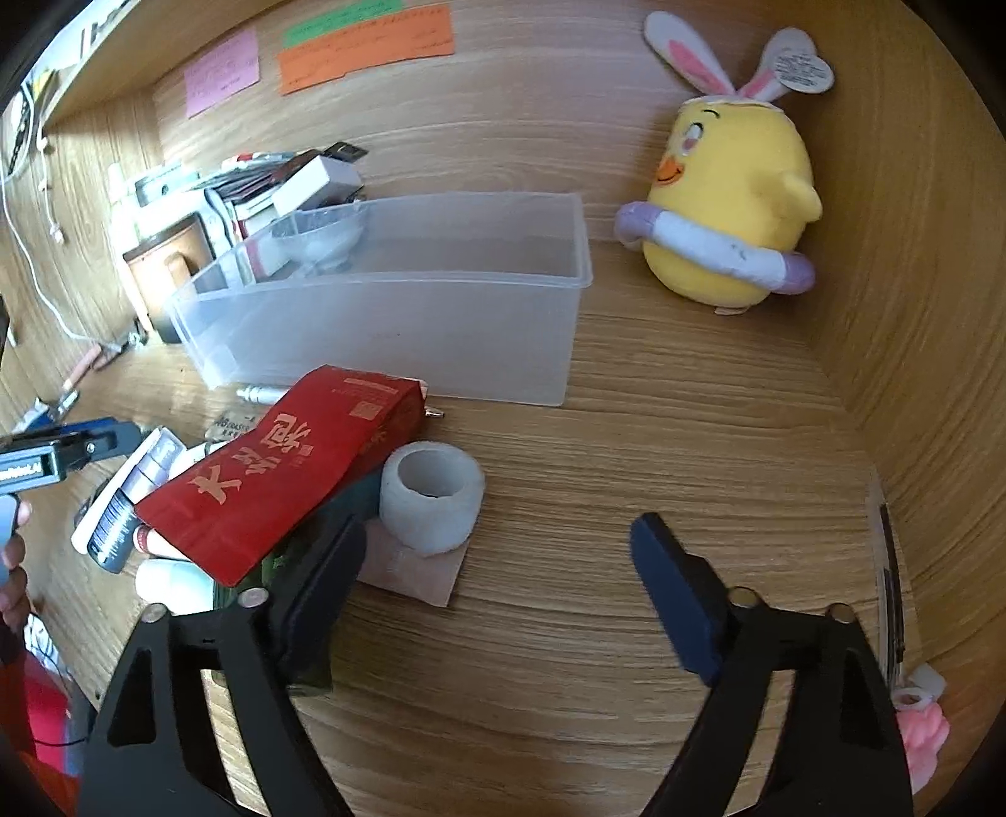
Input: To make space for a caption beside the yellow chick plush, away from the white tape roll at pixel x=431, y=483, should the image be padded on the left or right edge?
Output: right
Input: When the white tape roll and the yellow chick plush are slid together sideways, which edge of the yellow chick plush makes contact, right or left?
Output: left
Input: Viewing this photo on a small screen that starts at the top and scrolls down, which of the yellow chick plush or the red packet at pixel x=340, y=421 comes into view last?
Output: the red packet
